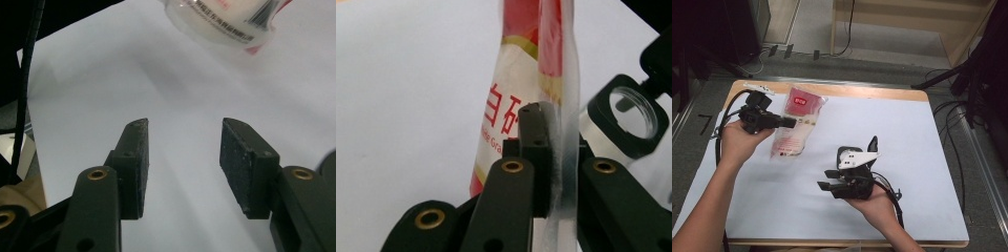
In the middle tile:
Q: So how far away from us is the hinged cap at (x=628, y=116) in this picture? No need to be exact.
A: ~355 mm
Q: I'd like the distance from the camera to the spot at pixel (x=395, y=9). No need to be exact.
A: ~314 mm
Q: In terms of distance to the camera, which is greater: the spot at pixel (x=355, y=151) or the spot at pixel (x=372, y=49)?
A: the spot at pixel (x=372, y=49)
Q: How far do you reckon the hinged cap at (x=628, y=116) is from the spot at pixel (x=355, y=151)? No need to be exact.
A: ~327 mm
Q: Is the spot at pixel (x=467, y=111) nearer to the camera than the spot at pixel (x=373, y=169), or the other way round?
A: the spot at pixel (x=373, y=169)
